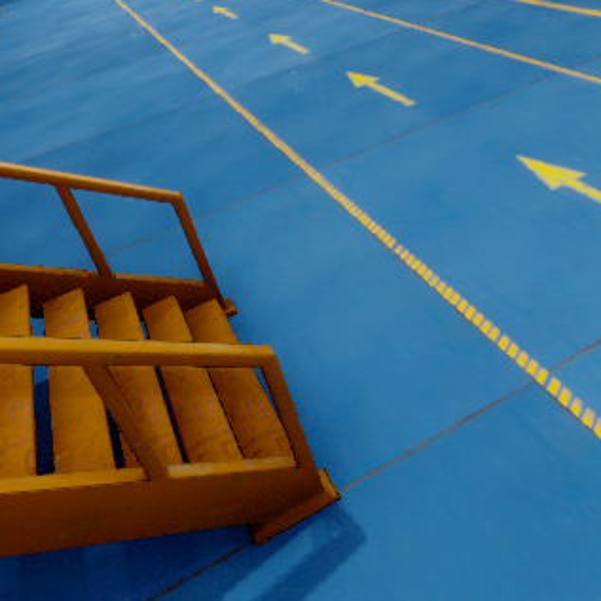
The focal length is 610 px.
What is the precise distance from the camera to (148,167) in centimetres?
838

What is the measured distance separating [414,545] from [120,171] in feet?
22.0

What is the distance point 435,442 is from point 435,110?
5204mm

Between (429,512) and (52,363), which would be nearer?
(52,363)

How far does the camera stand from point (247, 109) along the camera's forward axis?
9335 millimetres

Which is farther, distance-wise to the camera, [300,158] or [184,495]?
[300,158]

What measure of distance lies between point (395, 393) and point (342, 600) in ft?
4.53

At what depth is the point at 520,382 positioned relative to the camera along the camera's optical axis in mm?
4091

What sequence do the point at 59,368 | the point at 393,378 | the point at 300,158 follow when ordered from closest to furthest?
the point at 59,368 → the point at 393,378 → the point at 300,158

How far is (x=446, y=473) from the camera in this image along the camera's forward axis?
3738 mm

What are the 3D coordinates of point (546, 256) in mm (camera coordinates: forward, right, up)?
(4979, 2106, 385)

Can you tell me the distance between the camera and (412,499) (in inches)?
145

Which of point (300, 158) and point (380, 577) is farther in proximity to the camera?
point (300, 158)

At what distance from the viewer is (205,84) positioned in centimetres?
1079

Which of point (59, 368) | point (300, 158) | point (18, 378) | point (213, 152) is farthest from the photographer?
point (213, 152)

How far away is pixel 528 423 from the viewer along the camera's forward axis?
3.84 metres

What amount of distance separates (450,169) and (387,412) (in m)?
3.33

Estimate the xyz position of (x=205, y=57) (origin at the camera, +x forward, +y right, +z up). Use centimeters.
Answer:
(1220, -191, 504)

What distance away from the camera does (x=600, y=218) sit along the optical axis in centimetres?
519

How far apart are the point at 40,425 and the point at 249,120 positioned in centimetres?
554

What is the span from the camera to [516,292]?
475 centimetres

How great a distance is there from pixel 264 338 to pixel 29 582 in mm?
2194

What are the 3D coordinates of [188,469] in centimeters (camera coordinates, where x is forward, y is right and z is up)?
(335, -56, -86)
